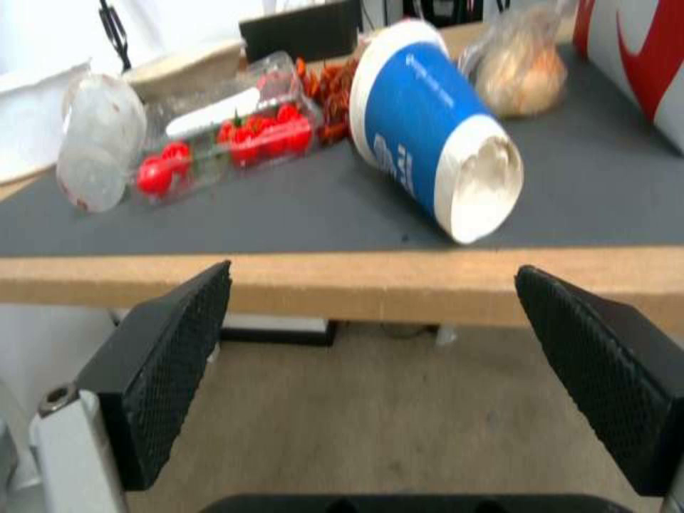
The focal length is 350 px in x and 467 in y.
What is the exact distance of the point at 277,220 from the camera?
0.284m

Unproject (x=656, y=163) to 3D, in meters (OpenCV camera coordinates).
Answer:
(0.223, -0.049, 0.240)

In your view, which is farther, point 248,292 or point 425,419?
point 425,419

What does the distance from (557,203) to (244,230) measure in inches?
9.15

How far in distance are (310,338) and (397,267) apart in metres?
1.064

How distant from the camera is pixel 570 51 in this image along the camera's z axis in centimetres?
44.1

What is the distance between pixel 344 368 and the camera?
1.164 metres

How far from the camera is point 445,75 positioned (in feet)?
0.713

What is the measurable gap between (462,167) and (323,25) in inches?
23.00

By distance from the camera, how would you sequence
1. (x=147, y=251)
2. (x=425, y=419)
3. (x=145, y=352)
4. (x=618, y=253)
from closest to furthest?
(x=145, y=352)
(x=618, y=253)
(x=147, y=251)
(x=425, y=419)

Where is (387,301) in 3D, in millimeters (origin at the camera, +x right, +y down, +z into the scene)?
(27, 20, 205)

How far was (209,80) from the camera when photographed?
0.513 metres

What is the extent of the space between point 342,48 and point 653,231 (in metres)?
0.607

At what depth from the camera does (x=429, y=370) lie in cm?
110.8

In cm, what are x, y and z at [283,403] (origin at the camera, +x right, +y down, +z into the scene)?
(-19.0, 36.3, 112.0)

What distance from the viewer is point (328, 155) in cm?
35.2

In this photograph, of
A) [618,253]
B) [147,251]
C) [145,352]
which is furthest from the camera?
[147,251]

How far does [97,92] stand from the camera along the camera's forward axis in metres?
0.393

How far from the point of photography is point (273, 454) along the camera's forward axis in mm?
1022

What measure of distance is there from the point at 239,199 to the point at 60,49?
979mm

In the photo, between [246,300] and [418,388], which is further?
[418,388]

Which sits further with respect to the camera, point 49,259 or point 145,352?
point 49,259

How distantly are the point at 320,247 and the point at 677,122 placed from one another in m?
0.263
